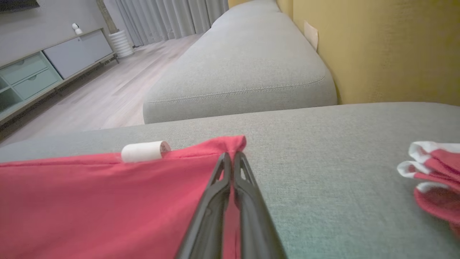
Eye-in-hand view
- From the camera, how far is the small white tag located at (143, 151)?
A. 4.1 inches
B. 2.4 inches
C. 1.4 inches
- A
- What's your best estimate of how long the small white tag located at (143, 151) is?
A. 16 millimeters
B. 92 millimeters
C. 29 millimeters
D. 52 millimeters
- C
